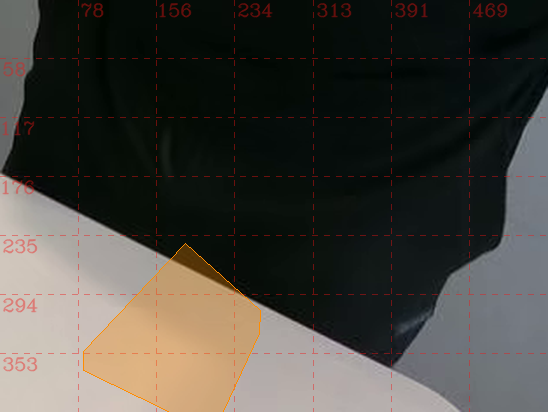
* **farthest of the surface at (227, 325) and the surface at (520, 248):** surface at (520, 248)
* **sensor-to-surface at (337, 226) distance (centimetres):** 49
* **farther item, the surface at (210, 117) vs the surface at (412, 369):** surface at (412, 369)
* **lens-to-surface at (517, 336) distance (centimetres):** 127
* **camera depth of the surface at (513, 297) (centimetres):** 125
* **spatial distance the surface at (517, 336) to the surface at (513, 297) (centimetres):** 8
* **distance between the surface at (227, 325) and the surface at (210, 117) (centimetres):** 16
